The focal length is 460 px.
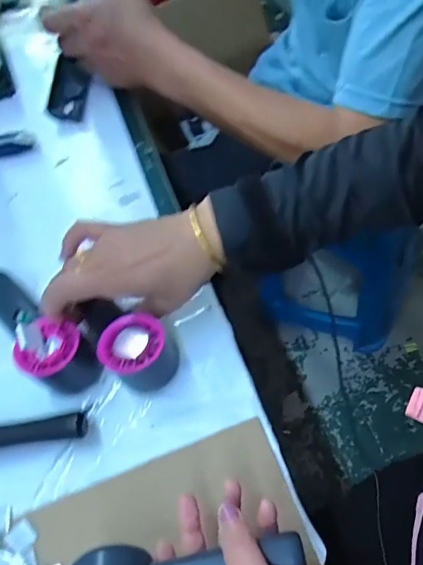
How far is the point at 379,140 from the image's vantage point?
380 mm

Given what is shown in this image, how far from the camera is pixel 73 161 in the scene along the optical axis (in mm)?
638

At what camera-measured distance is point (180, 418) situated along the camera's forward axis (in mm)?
431

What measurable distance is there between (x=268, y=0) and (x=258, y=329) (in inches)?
59.38

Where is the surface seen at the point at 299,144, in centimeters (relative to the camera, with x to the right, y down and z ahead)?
(10.7, -15.5, 56.4)

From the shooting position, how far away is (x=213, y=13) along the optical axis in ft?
4.912

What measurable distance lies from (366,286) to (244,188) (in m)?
0.975

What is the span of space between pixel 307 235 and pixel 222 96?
0.826ft

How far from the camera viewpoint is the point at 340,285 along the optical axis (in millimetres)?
1282

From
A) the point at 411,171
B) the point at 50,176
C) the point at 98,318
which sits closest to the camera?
the point at 411,171

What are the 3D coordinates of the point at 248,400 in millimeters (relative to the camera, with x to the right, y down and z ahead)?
(36, 113, 426)

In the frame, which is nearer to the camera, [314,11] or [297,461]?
[314,11]

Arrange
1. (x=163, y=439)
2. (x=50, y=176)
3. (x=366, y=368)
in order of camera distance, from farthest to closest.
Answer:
(x=366, y=368) > (x=50, y=176) > (x=163, y=439)

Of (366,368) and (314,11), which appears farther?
(366,368)

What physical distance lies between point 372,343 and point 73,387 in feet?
3.039

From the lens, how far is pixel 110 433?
429 millimetres

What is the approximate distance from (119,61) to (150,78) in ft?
0.132

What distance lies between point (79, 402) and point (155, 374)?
0.241 feet

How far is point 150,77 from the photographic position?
2.047 ft

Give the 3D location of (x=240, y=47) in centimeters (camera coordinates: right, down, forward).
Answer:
(11.4, -71.3, 160.9)

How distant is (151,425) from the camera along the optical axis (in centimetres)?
43.0

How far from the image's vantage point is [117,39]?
2.012ft
